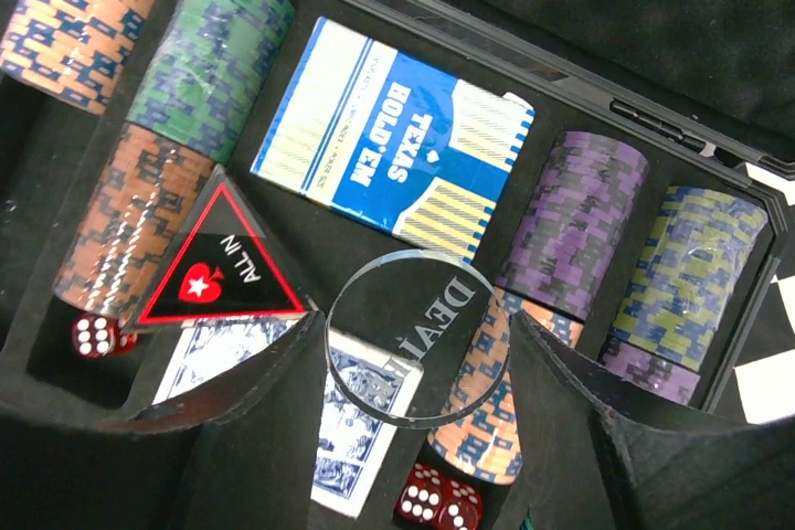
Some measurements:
The side-to-side move that centers the gripper on the small red die located at (460,508) is 17 millimeters right.
Counting only the direction the gripper points, the poker chip located at (708,226) is ahead of the jaw tips by 44 millimeters.
With respect to the fingers, the poker chip located at (708,226) is located on the right.
The small red die located at (460,508) appears at a camera distance of 198 millimeters.
